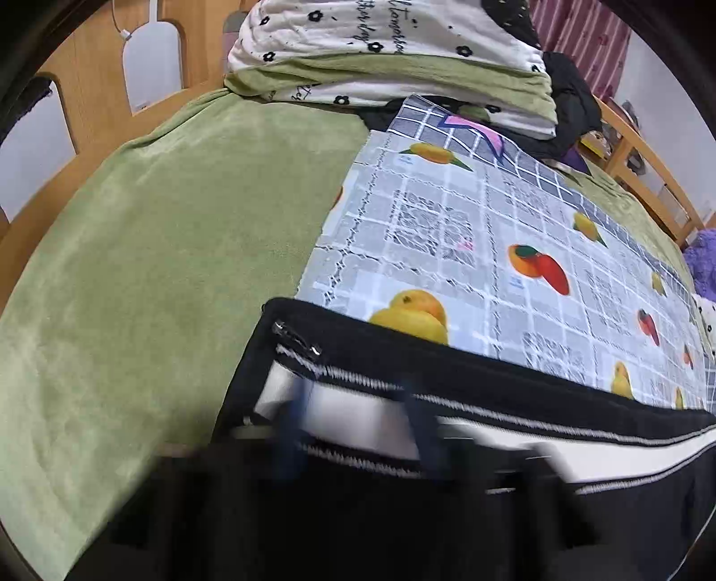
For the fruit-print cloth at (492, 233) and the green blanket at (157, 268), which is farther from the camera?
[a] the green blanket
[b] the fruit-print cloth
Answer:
[b]
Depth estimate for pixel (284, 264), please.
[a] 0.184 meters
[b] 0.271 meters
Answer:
[a]
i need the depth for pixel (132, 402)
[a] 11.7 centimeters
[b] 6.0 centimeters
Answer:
[a]
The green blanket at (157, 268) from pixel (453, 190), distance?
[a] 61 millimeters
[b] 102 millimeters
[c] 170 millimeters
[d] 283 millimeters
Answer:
[d]
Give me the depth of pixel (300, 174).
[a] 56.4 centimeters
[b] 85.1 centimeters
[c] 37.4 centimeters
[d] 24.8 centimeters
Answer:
[d]
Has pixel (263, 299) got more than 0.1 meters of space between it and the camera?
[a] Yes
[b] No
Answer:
[a]
